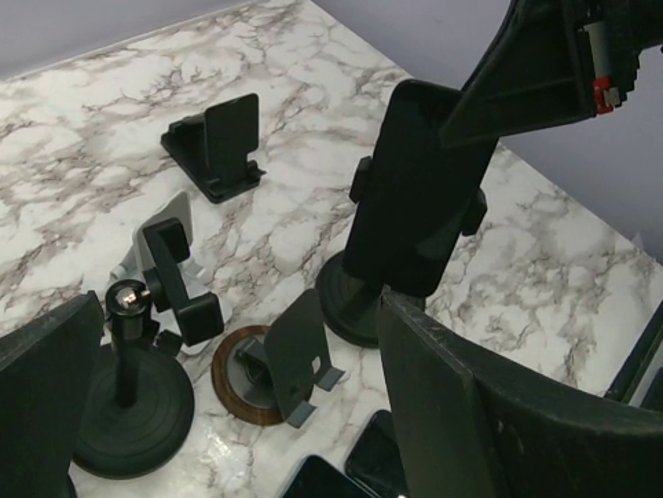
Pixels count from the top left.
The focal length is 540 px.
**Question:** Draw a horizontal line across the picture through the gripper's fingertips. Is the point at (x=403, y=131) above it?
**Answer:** yes

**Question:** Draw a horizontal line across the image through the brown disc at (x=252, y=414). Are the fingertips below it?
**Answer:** no

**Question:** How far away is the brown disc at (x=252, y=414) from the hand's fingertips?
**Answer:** 0.336 m

